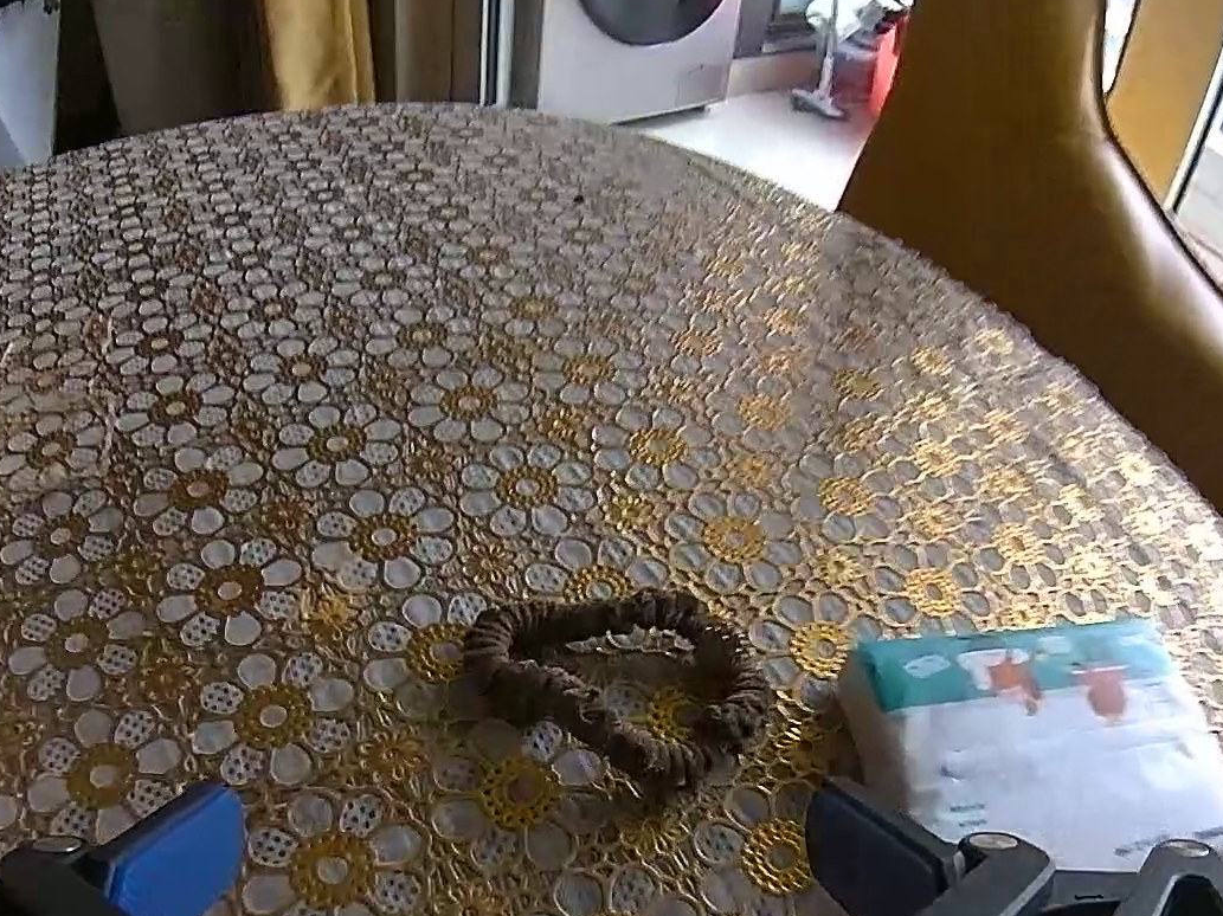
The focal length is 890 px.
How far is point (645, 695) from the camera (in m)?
0.232
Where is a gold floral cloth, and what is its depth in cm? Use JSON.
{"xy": [203, 425], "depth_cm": 29.5}
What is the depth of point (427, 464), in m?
0.286
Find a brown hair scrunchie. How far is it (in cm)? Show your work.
Location: (512, 644)
Opposite edges: (499, 606), (755, 734)
Size in pixels = sqrt((755 - 499)^2 + (734 - 606)^2) = 286 px
Real size ≈ 7.6 cm
Distance from the camera = focal length * real size / size in pixels = 890 * 7.6 / 286 = 23.7 cm
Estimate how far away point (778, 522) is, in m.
0.277
